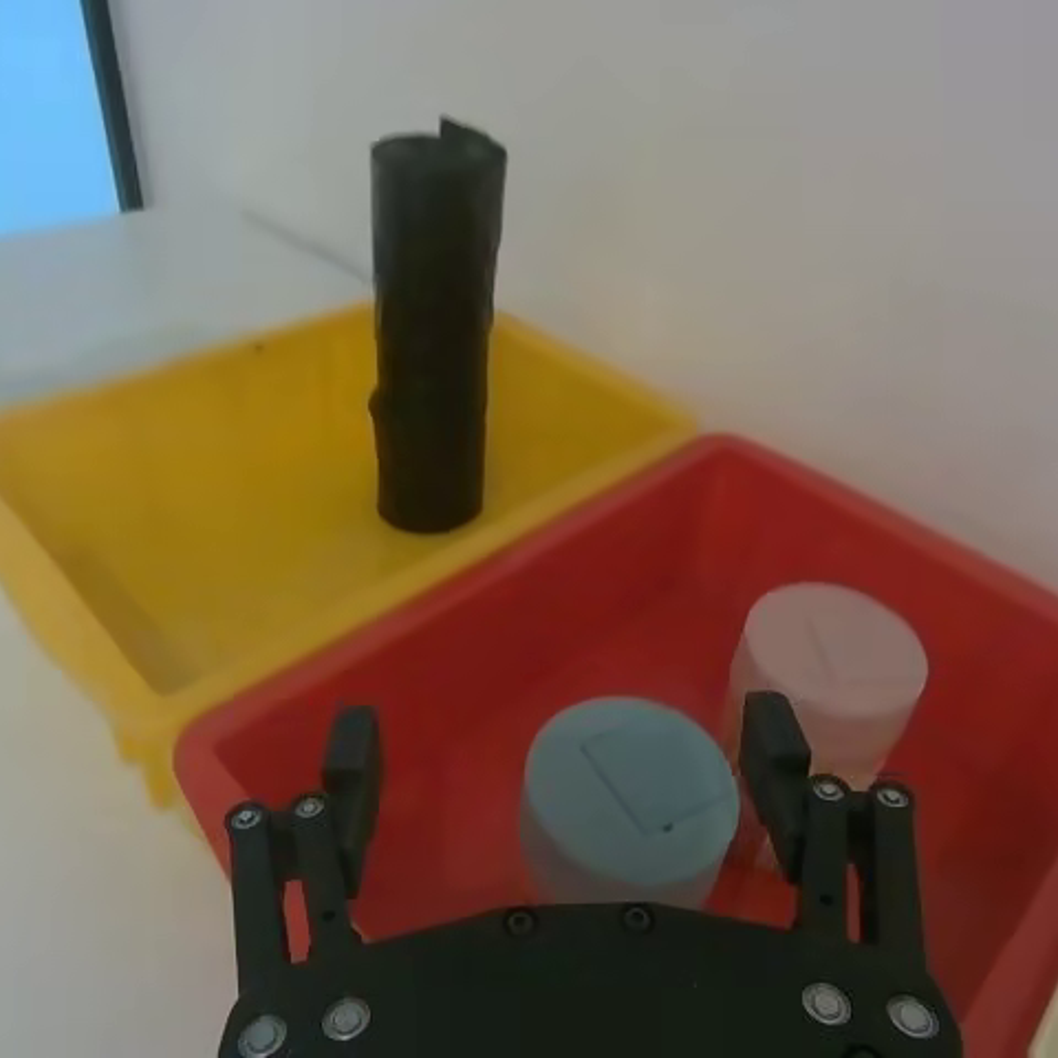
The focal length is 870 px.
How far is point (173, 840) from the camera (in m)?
0.268
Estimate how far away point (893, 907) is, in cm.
12.5
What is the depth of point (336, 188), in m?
0.597
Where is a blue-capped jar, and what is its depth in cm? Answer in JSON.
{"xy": [629, 801], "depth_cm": 19.5}
